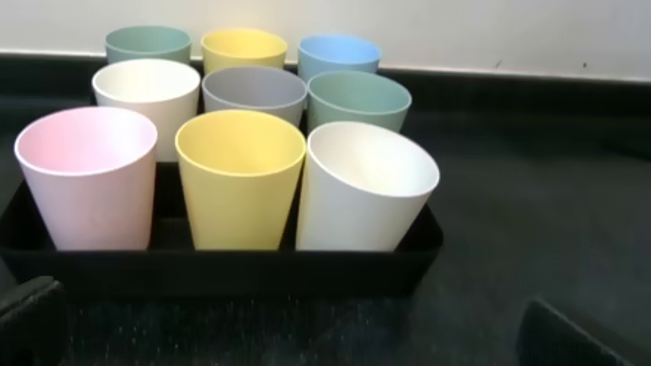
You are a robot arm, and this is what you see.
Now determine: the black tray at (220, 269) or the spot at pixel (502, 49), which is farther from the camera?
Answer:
spot at pixel (502, 49)
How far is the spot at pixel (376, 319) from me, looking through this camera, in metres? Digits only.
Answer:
0.296
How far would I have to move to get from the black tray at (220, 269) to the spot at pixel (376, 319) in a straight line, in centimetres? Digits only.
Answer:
10.0
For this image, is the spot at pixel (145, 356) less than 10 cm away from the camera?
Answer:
no
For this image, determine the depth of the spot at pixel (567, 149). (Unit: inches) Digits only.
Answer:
20.3
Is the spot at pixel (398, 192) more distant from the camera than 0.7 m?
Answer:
no
